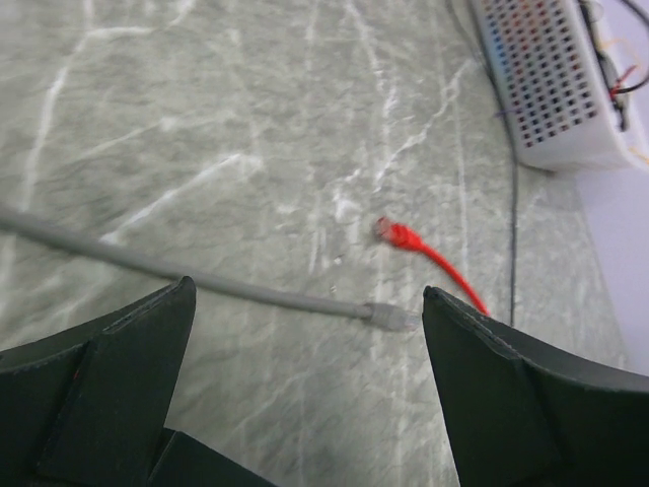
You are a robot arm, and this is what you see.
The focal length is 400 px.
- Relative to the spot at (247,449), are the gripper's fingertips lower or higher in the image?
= Higher.
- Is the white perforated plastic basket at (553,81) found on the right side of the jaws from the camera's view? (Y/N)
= Y.
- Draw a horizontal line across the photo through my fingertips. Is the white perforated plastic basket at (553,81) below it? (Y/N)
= N.
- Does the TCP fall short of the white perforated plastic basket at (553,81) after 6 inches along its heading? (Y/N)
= Y.
